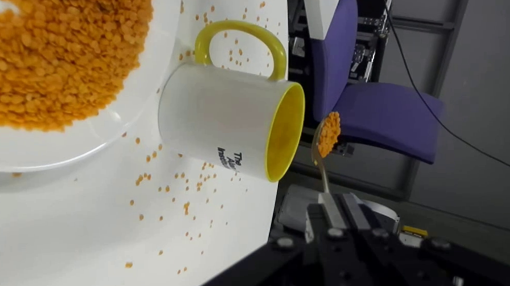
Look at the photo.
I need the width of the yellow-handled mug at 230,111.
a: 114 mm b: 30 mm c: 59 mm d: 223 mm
a
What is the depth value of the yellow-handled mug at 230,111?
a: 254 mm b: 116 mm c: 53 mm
a
